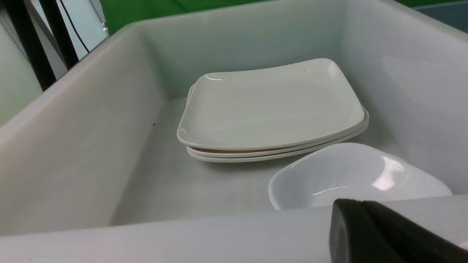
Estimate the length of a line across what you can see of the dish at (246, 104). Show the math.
Actual size: about 22.9 cm
Edge pixels: (181, 119), (355, 95)
Size in the image = sqrt((355 - 181)^2 + (119 - 95)^2) = 176 px
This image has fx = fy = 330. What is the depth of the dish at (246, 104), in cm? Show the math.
Distance = focal length * actual size / size in the image = 330 * 22.9 / 176 = 42.9 cm
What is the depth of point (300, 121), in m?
0.417
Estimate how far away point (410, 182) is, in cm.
26.7
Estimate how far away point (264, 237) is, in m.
0.131
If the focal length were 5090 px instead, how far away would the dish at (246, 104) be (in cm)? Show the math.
Distance = focal length * actual size / size in the image = 5090 * 22.9 / 176 = 662.3 cm
